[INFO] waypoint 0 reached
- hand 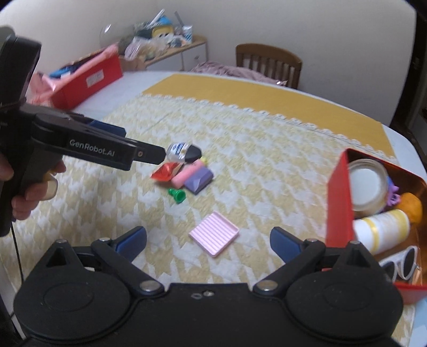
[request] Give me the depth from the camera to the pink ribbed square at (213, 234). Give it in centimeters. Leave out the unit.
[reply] 21.6
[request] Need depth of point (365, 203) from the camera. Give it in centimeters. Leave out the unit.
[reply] 18.2
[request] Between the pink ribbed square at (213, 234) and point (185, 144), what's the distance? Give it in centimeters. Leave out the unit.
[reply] 15.4
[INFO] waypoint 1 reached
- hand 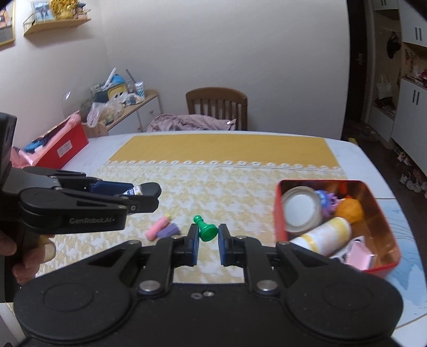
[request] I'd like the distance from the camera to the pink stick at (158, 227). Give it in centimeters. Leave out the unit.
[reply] 33.4
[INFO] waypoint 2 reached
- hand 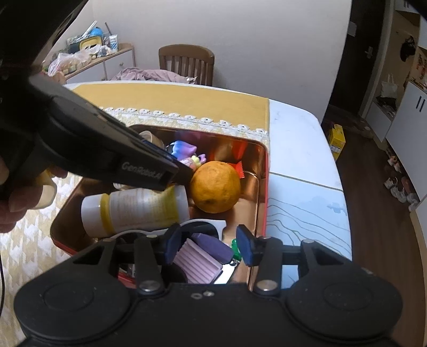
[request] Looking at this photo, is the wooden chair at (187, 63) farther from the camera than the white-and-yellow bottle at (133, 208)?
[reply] Yes
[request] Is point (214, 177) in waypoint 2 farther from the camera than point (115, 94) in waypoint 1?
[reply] No
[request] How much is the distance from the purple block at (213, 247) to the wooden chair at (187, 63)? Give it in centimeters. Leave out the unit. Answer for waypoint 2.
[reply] 115.3
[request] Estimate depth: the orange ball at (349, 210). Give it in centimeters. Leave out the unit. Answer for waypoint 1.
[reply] 25.4
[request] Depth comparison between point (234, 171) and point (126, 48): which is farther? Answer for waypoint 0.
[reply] point (126, 48)
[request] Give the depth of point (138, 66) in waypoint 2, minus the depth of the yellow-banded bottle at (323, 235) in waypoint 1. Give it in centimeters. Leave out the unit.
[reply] 89.6
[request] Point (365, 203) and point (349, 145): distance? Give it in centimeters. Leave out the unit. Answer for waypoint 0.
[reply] 19.1
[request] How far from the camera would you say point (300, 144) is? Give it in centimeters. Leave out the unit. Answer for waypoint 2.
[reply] 33.8
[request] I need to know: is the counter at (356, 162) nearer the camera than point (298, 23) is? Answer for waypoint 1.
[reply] Yes
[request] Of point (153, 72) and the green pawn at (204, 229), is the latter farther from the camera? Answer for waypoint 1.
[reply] No
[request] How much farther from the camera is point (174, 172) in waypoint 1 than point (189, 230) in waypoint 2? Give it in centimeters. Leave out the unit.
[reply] 30.6
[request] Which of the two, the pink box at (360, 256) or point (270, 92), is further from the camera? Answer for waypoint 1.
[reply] point (270, 92)
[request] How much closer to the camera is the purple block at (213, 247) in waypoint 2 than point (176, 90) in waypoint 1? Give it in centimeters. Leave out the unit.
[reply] 105.3
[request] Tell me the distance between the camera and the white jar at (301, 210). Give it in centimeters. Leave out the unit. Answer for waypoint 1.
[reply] 28.1
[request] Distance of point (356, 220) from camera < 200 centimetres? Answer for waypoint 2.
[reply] Yes
